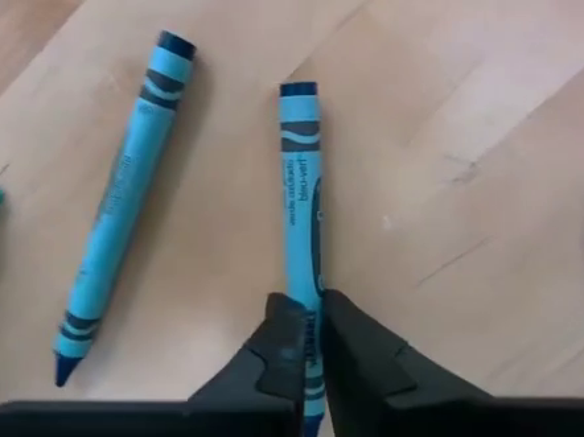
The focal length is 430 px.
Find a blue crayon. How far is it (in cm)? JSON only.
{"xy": [171, 61], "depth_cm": 7.9}
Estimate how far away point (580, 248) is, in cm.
8.9
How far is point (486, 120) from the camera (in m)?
0.082
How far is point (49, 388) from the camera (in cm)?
10.1
